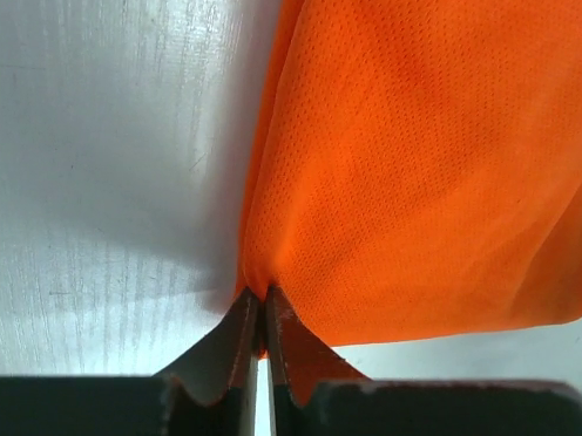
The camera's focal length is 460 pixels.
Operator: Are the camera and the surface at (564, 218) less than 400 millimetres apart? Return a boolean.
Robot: True
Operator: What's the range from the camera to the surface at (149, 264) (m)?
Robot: 0.135 metres.
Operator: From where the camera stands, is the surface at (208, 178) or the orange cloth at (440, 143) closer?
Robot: The surface at (208, 178).
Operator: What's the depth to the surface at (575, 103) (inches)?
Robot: 6.5 inches.
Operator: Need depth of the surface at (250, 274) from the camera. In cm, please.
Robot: 14.4 centimetres.
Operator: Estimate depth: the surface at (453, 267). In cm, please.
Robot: 18.7 centimetres.
